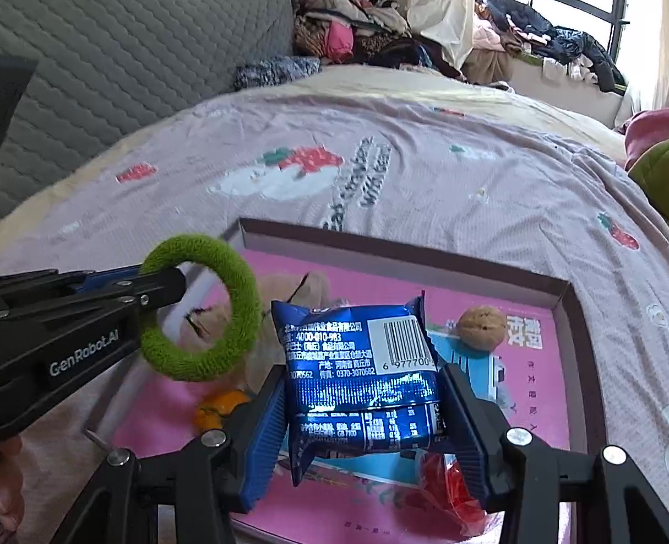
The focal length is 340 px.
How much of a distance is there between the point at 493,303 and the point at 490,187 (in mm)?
219

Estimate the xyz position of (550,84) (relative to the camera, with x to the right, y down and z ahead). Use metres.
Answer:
(1.569, -1.438, 1.860)

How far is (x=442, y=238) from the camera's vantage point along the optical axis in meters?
0.325

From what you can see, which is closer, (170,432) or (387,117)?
(170,432)

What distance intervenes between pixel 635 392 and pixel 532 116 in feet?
3.169

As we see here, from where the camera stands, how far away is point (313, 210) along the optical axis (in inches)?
14.08

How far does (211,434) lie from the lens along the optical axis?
7.7cm

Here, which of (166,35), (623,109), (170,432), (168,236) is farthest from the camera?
(623,109)

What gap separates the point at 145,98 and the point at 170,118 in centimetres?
10.4

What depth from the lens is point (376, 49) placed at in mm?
1437

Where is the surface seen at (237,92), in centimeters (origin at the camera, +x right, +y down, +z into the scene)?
(-33.0, -58.7, 97.3)

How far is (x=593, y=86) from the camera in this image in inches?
67.28

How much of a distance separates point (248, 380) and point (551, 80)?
277.7cm

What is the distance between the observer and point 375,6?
178.5 centimetres

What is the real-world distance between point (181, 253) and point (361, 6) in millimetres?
2071

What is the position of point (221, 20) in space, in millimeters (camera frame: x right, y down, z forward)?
(-413, -859, 878)

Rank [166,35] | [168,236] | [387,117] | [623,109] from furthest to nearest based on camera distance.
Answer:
[623,109], [166,35], [387,117], [168,236]

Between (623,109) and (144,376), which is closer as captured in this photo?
(144,376)

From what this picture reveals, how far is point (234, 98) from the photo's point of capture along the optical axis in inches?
30.34

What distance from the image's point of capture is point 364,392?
4.04 inches

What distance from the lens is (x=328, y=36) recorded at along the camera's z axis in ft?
4.431

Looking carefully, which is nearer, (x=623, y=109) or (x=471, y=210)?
(x=471, y=210)

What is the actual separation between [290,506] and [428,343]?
0.394 feet
